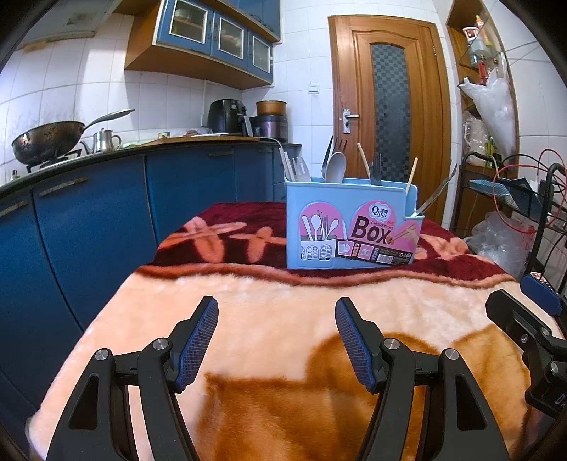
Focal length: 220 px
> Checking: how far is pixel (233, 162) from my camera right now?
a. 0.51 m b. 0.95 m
b.
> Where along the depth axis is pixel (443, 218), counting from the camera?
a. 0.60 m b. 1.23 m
b.
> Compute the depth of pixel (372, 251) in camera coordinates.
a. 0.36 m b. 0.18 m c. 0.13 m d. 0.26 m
d.
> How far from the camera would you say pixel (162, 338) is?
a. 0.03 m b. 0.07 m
b.
